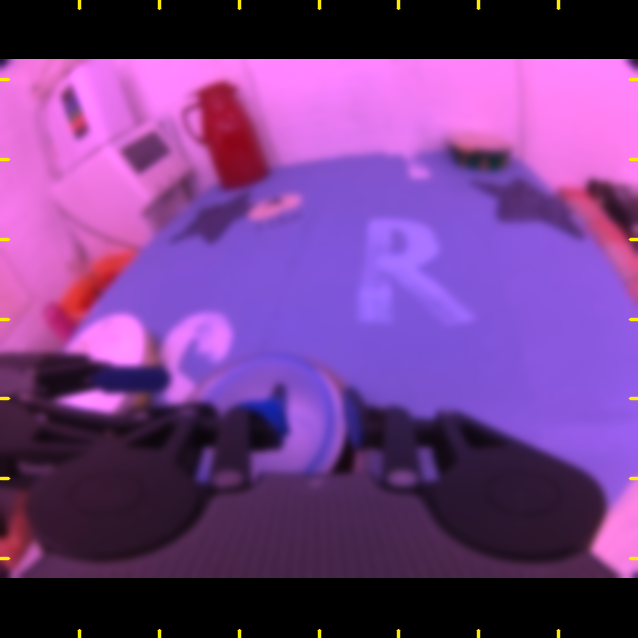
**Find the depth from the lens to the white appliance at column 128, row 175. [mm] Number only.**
576

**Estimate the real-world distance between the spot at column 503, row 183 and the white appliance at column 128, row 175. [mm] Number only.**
850

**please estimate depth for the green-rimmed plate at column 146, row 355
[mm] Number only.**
276

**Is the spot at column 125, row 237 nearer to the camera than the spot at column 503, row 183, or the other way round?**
spot at column 503, row 183

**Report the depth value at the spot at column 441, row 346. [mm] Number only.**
243

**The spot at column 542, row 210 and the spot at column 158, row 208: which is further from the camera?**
spot at column 158, row 208

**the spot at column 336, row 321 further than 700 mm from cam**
No.

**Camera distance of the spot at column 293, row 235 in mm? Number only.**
431

